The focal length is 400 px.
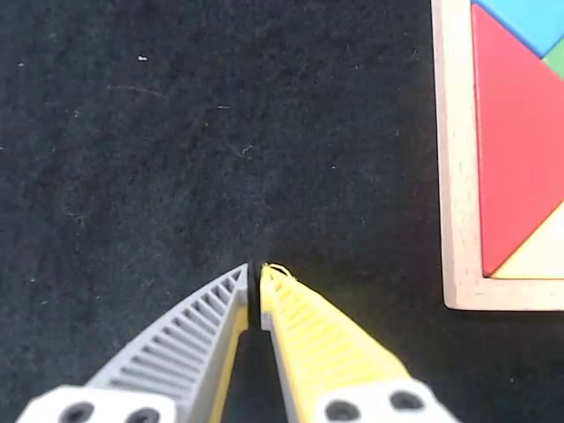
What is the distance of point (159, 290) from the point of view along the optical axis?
141mm

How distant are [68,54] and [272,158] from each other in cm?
9.0

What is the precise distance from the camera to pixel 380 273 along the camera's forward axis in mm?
140

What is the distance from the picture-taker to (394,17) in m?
0.153

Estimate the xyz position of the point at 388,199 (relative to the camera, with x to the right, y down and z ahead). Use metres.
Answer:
(0.038, -0.004, 0.144)

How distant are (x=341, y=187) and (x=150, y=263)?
7.4cm

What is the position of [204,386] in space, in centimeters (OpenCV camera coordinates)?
(-1.6, 3.6, 8.3)

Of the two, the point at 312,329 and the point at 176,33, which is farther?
the point at 176,33

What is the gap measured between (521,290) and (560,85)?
0.074 meters

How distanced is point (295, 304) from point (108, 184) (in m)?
0.085

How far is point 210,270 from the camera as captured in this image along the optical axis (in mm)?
142

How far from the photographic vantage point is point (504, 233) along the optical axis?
5.32 inches

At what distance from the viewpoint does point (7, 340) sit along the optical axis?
14.0 centimetres

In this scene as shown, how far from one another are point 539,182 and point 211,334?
0.394 feet

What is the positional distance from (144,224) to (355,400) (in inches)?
3.94

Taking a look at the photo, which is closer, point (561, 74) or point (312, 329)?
point (312, 329)

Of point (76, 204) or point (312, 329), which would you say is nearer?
point (312, 329)

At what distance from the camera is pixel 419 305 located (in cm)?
13.8

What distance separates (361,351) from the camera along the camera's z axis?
0.294 ft

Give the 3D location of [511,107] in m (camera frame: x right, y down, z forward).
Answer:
(0.081, -0.037, 0.141)

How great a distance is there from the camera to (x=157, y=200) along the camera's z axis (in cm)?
14.6
